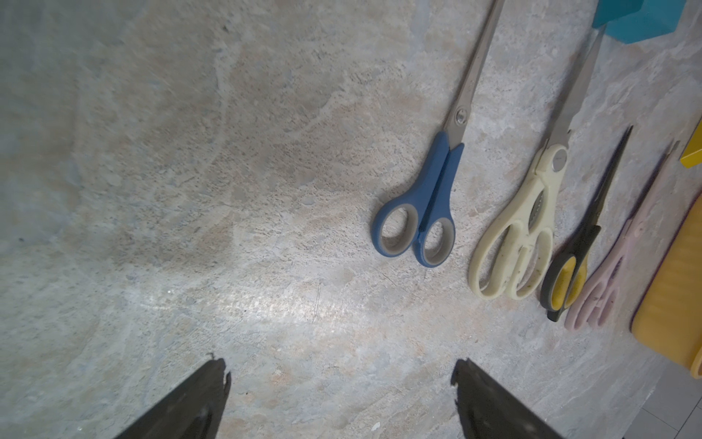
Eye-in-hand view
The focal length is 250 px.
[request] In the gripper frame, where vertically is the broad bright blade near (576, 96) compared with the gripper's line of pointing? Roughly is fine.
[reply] Up by 0.09 meters.
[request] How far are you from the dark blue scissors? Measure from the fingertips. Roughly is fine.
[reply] 0.10 meters.
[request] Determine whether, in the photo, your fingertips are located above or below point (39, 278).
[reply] Below.
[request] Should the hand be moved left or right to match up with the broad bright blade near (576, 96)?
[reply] Right.
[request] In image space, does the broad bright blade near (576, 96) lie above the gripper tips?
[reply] Yes.
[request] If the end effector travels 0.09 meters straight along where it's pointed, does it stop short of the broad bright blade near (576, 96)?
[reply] Yes.
